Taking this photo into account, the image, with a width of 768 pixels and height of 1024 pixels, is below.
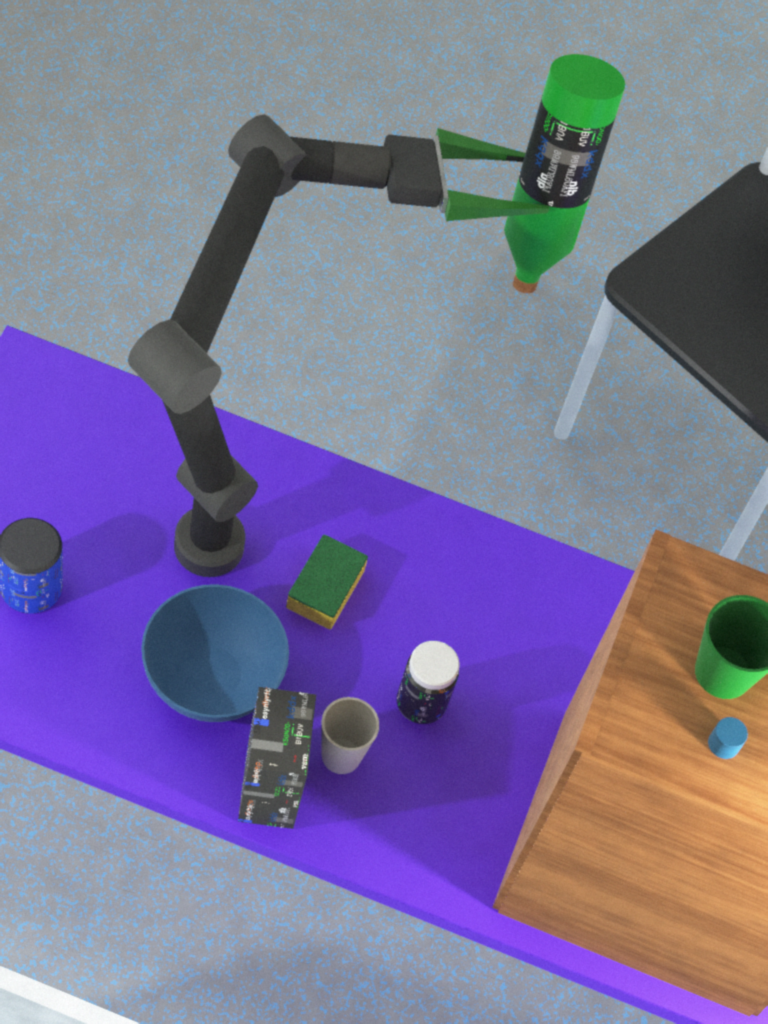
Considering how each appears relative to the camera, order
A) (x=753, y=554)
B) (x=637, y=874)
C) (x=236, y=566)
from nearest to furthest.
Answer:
(x=637, y=874)
(x=236, y=566)
(x=753, y=554)

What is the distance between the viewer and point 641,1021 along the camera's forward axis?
3391 millimetres

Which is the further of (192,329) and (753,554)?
(753,554)

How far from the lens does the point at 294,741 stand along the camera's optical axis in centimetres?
237.2

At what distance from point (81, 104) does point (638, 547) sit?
4.463 feet

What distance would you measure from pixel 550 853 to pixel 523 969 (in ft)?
3.848

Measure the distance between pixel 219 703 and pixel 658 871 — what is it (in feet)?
1.945

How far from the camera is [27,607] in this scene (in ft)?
8.420

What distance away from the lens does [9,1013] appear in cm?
227.9

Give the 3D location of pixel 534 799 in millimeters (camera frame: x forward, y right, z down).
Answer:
(2504, 174, 331)

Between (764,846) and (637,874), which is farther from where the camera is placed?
(637,874)

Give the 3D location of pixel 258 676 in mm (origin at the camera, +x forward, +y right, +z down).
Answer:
(2569, -148, 195)

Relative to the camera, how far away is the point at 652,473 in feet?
12.770

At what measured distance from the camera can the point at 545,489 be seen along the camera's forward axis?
12.620 ft

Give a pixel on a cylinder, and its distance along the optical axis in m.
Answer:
(727,737), 2.078 m

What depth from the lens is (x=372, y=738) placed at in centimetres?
246.2

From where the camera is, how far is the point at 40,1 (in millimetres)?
4245

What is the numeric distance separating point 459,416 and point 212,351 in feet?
1.504

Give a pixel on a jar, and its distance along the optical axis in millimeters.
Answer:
[428, 682], 2485 millimeters
